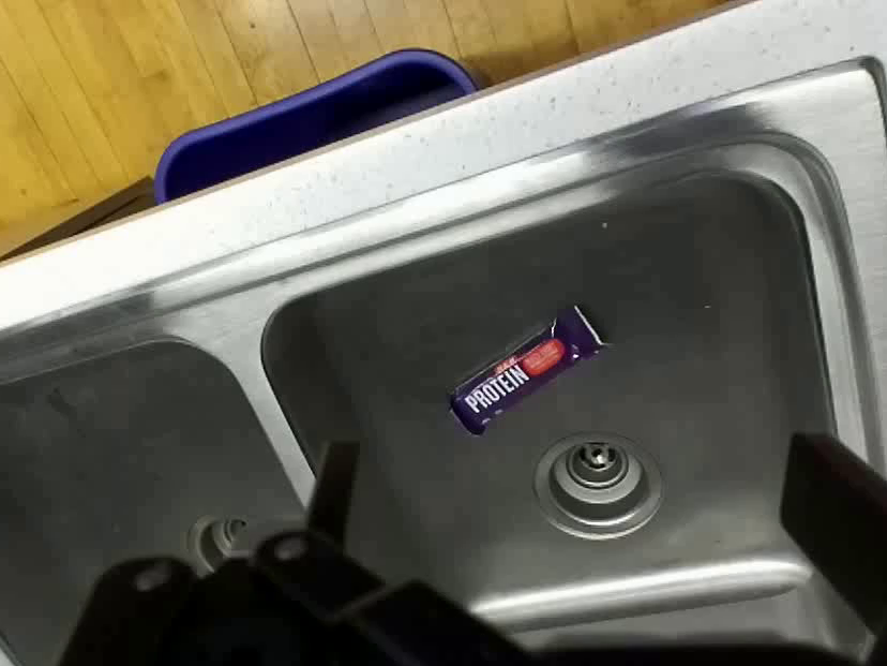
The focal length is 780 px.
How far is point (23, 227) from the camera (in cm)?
144.3
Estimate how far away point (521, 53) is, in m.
1.226
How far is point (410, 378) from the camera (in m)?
0.679
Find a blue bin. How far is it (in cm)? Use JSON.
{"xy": [292, 128], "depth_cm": 84.3}
